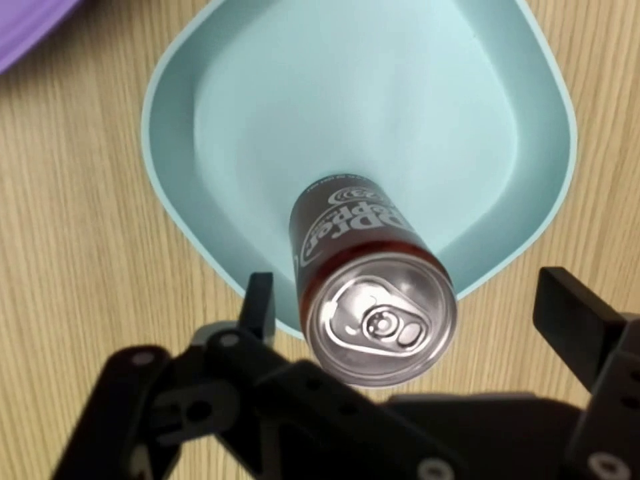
<question>What's the depth of the light teal tray at 363,99 in this frame? Give it in centimetres. Leave out the unit.</question>
<answer>24.7</answer>
<question>Distance of the can at 350,223 from the lens? Give it in centimetres. Leave out the unit.</question>
<answer>18.4</answer>
<question>Which is at less depth: the point at 335,320 or the point at 332,119?</question>
<answer>point at 335,320</answer>
<question>Find the real distance, not the image one, between the can at 350,223 and the light teal tray at 363,99. Give it in centimetres. Leave out the unit.</question>
<answer>9.2</answer>
<question>How long would a straight line from the point at 335,320 to the point at 152,211 be? Give it in centimetres. Leave out the unit.</question>
<answer>13.9</answer>
